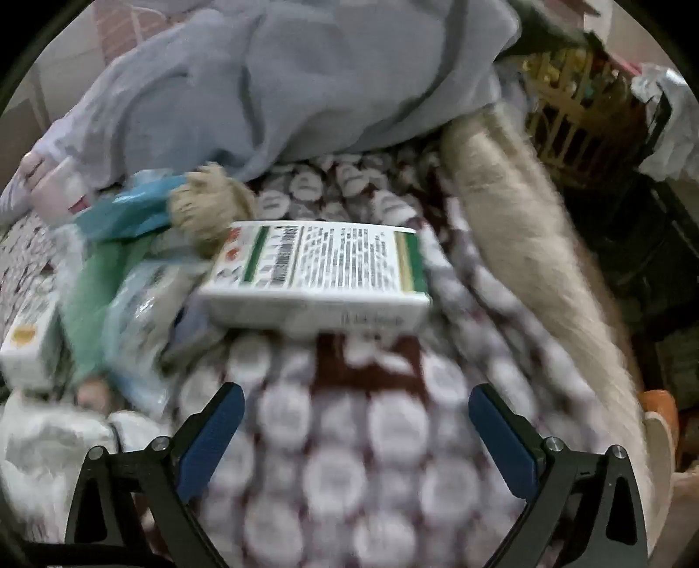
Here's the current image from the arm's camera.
Measured from the camera, the closer of the point at (351,136) and the point at (460,125) is the point at (460,125).
Measured from the camera, the closer of the point at (396,144) and the point at (181,444) is the point at (181,444).
Measured from the camera, the closer of the point at (411,165) and the point at (209,440) is the point at (209,440).
